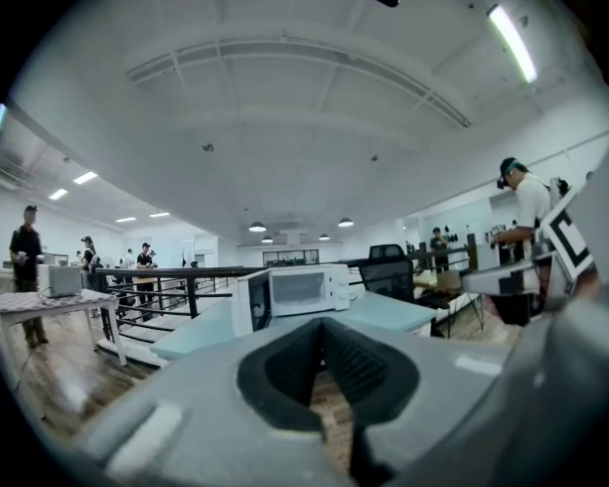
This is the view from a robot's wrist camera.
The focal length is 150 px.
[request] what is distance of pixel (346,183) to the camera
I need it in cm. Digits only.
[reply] 410.3
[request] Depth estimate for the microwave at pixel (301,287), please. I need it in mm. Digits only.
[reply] 894
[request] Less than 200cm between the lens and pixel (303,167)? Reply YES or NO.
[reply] NO
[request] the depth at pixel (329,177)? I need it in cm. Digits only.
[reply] 388.1
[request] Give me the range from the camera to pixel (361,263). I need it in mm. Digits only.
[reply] 1385
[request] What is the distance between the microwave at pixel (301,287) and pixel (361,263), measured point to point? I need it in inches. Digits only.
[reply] 29.7
